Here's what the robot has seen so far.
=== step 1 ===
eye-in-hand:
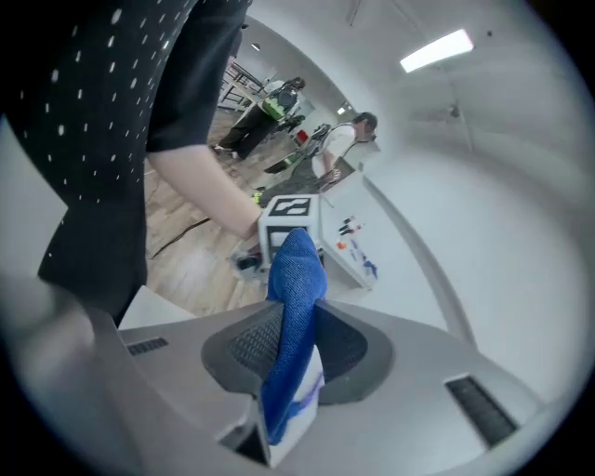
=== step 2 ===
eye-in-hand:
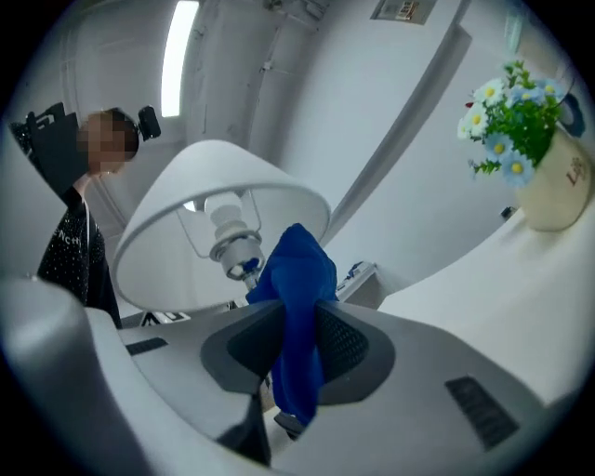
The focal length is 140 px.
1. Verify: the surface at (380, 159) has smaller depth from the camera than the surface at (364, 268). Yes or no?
Yes
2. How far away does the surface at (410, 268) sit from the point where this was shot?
3.8 ft
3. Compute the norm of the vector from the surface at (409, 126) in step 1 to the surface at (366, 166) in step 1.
4.7 ft
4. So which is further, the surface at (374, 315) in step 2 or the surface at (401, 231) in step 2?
The surface at (401, 231) in step 2
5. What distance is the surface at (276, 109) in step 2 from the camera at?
5.6 ft
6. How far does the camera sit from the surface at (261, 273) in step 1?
0.6 ft
